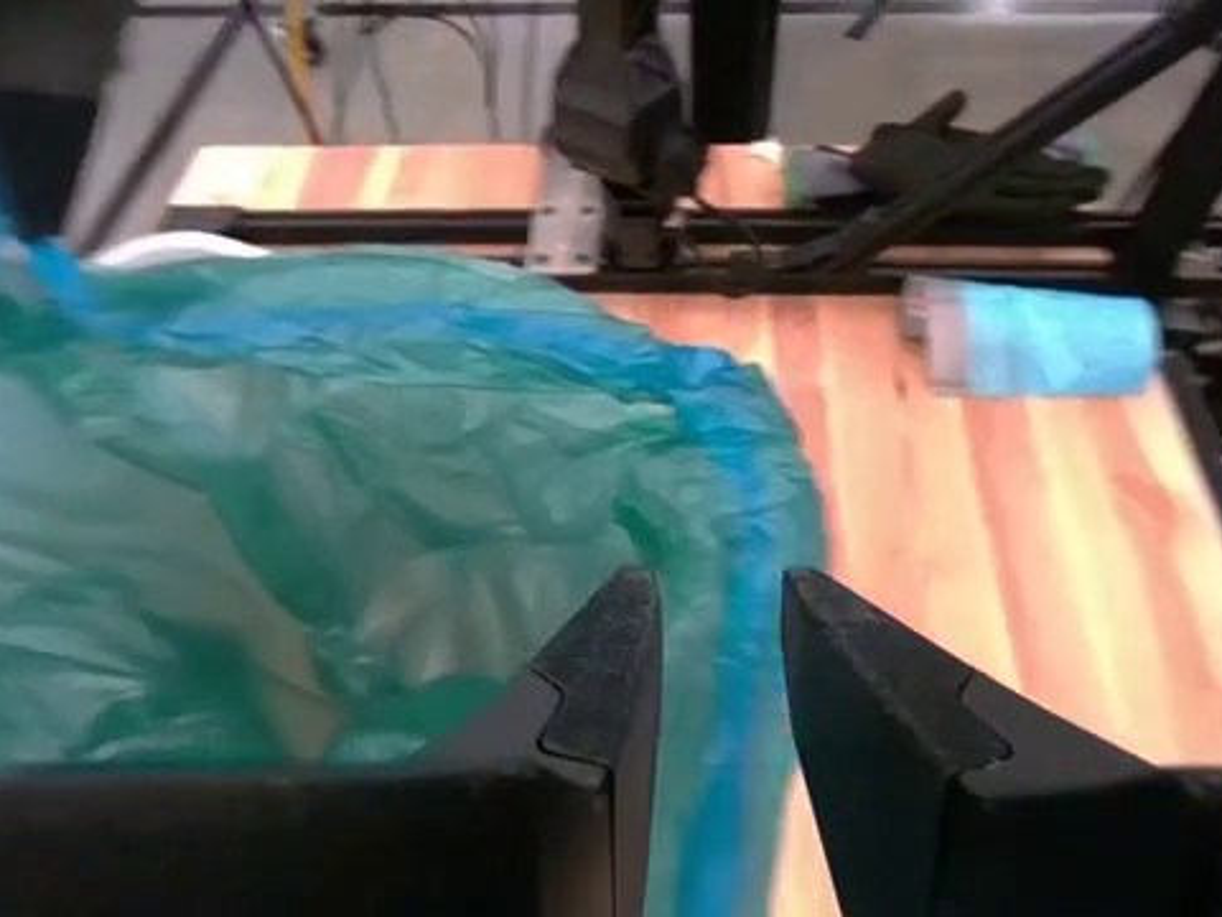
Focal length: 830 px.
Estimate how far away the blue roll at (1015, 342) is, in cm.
53.3
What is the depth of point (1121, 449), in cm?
52.8
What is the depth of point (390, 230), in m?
0.649
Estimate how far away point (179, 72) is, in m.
2.194
